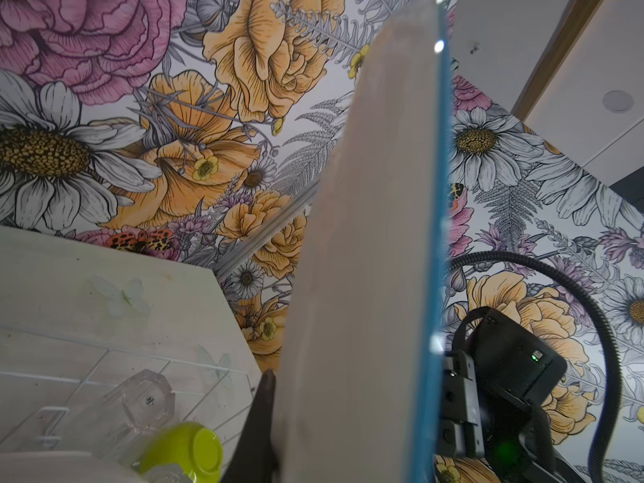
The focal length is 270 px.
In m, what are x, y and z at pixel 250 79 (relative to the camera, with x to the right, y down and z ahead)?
(-0.133, -0.278, 0.481)

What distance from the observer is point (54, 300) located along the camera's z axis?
37.4 cm

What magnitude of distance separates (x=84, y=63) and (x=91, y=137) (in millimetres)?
104

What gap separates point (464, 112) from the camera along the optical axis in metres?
0.808

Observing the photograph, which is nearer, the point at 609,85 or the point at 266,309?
the point at 266,309

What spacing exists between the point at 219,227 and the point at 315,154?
1.095ft

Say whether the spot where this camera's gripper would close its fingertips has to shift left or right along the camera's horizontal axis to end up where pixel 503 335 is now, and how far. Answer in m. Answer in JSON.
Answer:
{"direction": "right", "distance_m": 0.175}

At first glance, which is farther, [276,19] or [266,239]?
[266,239]

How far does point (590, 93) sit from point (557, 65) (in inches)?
9.53

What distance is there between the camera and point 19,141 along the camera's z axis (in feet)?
1.074

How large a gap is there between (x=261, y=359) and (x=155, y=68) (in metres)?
0.732

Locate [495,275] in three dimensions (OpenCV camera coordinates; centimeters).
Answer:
(42.4, 7.7, 71.3)

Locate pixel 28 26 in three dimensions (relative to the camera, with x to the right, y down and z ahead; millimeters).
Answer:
(-325, -222, 264)

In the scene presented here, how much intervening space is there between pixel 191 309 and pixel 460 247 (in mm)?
698

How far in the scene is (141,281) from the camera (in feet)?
1.809

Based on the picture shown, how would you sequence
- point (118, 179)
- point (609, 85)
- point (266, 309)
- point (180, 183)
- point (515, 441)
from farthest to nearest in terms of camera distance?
point (609, 85), point (266, 309), point (180, 183), point (118, 179), point (515, 441)

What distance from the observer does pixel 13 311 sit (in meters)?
0.322

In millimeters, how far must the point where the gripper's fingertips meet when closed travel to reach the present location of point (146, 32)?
453

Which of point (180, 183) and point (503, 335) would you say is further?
point (180, 183)

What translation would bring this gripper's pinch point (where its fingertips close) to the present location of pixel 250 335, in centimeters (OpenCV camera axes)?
(-21.9, 22.8, 75.2)

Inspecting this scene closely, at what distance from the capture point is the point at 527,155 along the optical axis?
745 mm

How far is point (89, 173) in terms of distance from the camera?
1.361 feet

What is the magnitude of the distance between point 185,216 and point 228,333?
308mm

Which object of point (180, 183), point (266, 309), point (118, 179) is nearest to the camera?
point (118, 179)

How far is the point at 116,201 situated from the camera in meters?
0.484

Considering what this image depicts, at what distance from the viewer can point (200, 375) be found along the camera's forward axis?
537 millimetres

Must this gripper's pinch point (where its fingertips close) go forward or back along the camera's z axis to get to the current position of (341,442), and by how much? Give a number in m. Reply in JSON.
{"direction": "back", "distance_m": 0.041}
